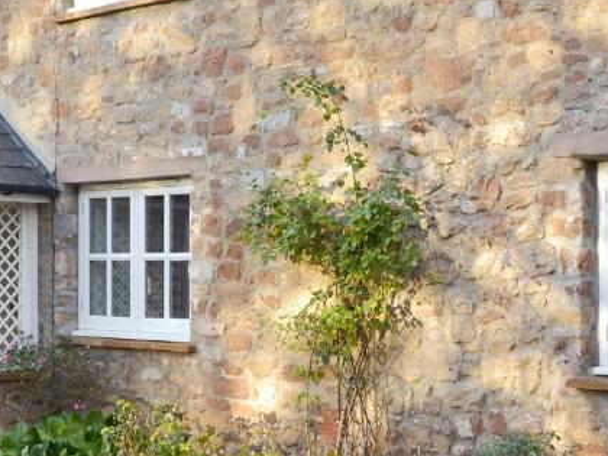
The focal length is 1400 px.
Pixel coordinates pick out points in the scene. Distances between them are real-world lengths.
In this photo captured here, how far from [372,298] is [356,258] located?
0.31 meters

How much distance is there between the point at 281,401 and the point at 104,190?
106 inches

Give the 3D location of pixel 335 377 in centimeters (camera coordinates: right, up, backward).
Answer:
(21, -101, -950)

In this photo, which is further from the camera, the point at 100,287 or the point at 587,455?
the point at 100,287

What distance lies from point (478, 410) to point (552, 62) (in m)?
2.20

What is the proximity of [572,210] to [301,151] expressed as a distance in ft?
7.23

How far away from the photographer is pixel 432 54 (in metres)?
9.07

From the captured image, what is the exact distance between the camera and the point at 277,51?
999cm

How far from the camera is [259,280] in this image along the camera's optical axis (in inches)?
396

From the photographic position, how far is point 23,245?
465 inches

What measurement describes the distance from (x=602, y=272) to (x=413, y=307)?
4.35 ft

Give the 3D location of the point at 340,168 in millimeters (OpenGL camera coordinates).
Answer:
(251, 404, -9534)

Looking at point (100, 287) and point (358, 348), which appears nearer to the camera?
point (358, 348)

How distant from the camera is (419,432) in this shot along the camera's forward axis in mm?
9071

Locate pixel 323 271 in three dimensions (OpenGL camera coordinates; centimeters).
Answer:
(13, -29, -944)

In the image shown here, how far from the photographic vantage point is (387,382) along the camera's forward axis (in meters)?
9.24

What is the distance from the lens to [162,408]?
1045cm

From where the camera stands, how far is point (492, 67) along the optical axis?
8.76 meters

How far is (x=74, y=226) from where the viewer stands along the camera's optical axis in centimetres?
1165

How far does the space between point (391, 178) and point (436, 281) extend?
730 mm

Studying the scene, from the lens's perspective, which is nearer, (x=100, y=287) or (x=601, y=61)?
(x=601, y=61)
